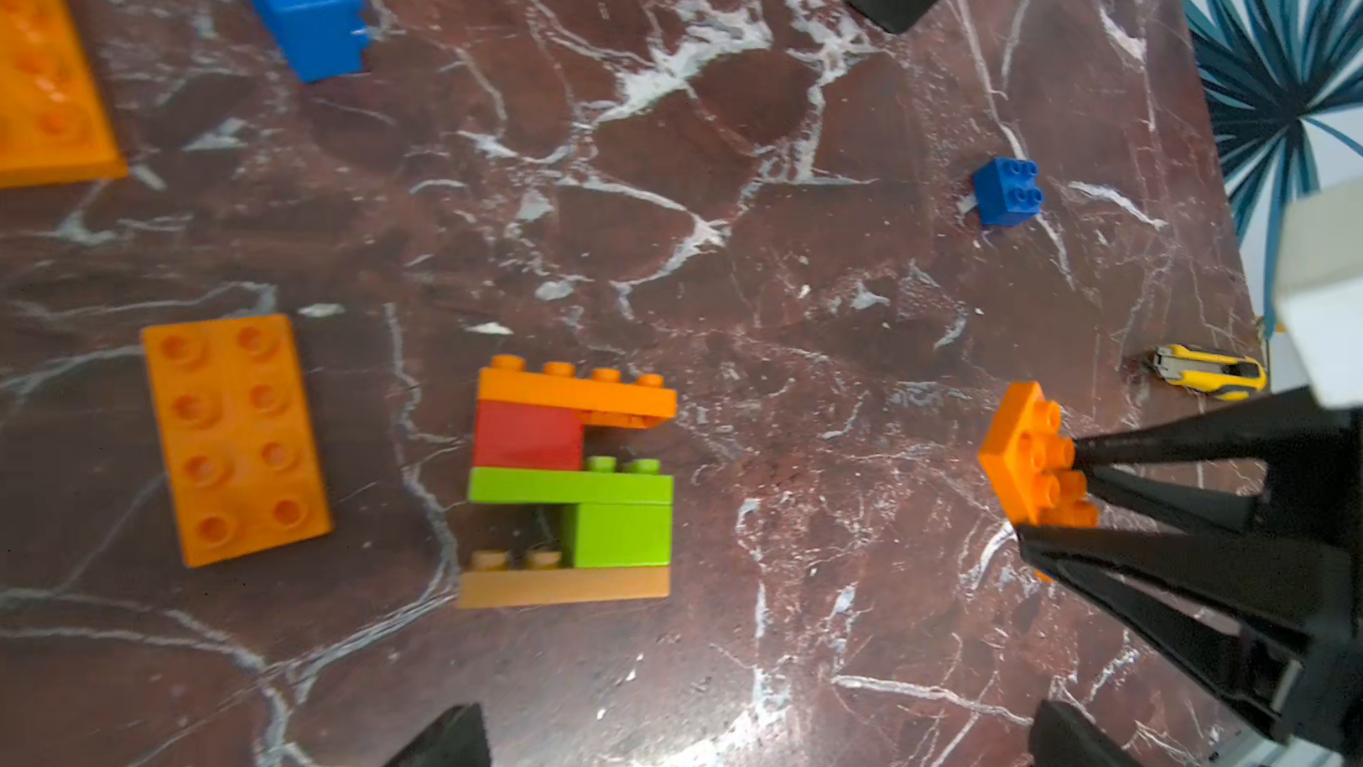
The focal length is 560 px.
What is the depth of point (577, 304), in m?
0.21
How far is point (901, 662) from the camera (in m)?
0.27
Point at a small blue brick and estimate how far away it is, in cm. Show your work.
Pixel: (1006, 189)
Opposite edges: (974, 197), (1037, 186)
Size in the image = √((1037 - 974)² + (197 - 186)²) = 64 px
True size ≈ 3.8 cm
Distance from the camera = focal length × true size / size in the image = 560 × 3.8 / 64 = 33.2 cm
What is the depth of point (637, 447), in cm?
21.4
